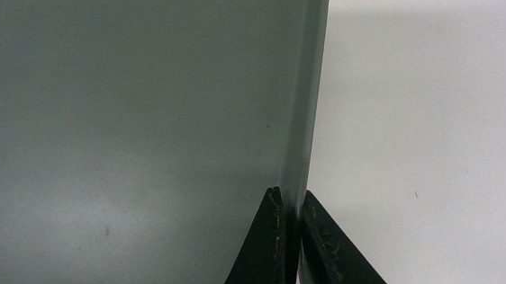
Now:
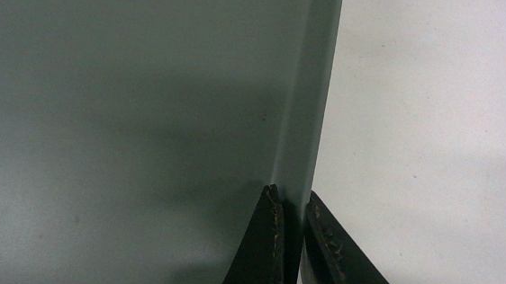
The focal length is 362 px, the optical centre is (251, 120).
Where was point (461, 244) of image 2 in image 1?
[410, 48]
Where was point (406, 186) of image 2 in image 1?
[372, 31]
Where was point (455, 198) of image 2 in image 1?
[401, 28]
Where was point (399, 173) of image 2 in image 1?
[366, 26]
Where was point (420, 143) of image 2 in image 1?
[375, 9]
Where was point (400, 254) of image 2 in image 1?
[375, 61]
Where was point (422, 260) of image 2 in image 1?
[389, 60]
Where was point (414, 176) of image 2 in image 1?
[375, 25]
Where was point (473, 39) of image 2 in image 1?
out of view
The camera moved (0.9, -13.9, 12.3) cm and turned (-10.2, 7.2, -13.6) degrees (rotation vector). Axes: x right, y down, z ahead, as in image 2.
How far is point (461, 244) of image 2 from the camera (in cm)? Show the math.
Match in image 1: (410, 48)
Lens distortion: small
With the camera's turn undone = (410, 48) rotated by (10.2, -7.2, 13.6) degrees = (384, 19)
Parallax in y = 19 − 244 = -225 px
Pixels from centre = 19 − 120 = -101 px
Depth = (focal length × move down − pixels from centre × move ahead) ÷ parallax = (362 × (-13.9) − (-101) × 12.3) ÷ (-225) = (-5031.8 − (-1242.3)) ÷ (-225) = -3789.5 ÷ (-225) = 16.8 cm
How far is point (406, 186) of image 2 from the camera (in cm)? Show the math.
Match in image 1: (372, 31)
Lens distortion: small
With the camera's turn undone = (372, 31) rotated by (10.2, -7.2, 13.6) degrees = (354, -9)
Parallax in y = -9 − 186 = -195 px
Pixels from centre = -9 − 120 = -129 px
Depth = (focal length × move down − pixels from centre × move ahead) ÷ parallax = (362 × (-13.9) − (-129) × 12.3) ÷ (-195) = (-5031.8 − (-1586.7)) ÷ (-195) = -3445.1 ÷ (-195) = 17.7 cm
